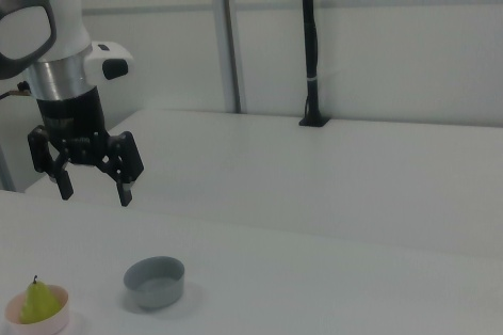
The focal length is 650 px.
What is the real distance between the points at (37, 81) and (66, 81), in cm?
3.3
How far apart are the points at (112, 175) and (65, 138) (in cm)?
8.0
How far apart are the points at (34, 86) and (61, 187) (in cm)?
17.1
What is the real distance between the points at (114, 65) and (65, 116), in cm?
8.5
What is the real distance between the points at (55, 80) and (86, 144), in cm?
10.5
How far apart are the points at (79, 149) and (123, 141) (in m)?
0.061
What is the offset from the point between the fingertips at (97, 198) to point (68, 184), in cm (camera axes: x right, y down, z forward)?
-4.2, -2.2, 0.7
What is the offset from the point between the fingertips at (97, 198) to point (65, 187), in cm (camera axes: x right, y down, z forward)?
-4.5, -1.6, 0.0
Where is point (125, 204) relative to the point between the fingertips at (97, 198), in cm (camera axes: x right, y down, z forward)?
4.2, 0.9, -2.5
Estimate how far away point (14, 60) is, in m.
0.660
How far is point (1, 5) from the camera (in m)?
0.635
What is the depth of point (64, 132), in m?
0.795
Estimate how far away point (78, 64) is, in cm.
74.7
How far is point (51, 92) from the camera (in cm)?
75.4
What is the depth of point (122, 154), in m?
0.820
